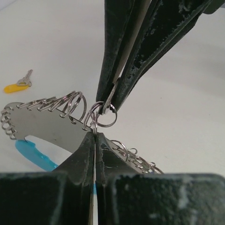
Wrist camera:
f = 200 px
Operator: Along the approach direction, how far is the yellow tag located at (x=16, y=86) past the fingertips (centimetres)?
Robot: About 21 cm.
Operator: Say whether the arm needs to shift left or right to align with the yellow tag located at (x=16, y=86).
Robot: From what I can see, left.
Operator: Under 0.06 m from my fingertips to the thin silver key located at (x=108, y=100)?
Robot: Yes
